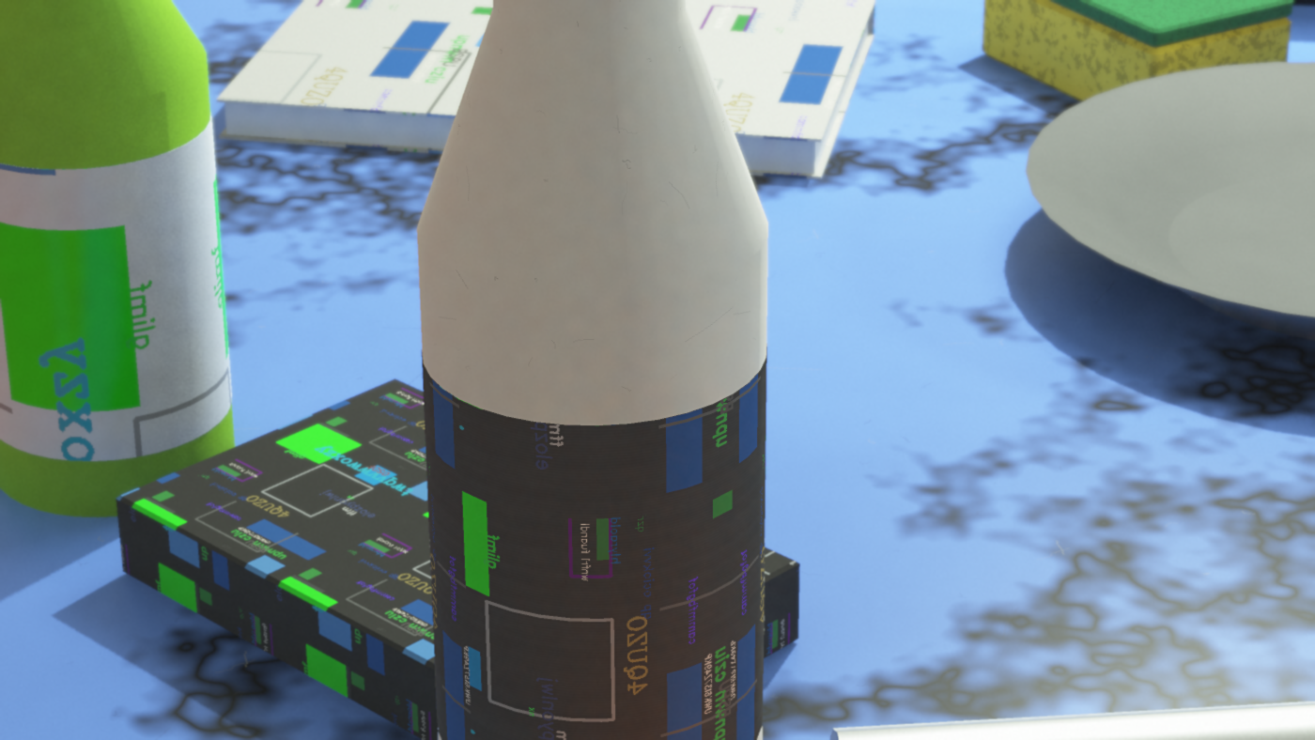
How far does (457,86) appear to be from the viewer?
3.074ft

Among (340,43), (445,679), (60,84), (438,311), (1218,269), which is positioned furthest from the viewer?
(340,43)

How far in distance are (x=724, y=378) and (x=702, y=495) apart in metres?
0.021

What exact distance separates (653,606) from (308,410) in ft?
0.856

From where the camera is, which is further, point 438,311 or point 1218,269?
point 1218,269

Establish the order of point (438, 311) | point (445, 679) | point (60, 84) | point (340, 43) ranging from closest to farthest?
point (438, 311)
point (445, 679)
point (60, 84)
point (340, 43)

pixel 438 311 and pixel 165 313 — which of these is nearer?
pixel 438 311

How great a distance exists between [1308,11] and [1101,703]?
0.452m

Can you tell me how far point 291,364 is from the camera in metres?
0.792

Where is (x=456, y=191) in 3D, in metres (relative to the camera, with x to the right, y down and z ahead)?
(-0.033, -0.030, 0.507)

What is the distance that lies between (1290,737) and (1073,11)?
0.408 metres

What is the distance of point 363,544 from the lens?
0.665m

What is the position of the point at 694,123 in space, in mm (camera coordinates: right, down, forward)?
(6, -40, 502)

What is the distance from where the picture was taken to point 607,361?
50.2 centimetres

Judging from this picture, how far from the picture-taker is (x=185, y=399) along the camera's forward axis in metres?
0.716

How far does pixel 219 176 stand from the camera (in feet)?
2.977

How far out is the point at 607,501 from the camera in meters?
0.513

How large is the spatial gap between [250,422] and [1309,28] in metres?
0.427

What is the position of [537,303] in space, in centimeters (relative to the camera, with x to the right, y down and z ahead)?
(-1.9, -1.1, 49.8)

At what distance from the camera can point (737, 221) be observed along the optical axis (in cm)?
50.9

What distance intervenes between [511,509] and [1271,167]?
17.20 inches

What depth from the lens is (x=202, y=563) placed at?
669mm

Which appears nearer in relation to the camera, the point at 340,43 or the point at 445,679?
the point at 445,679
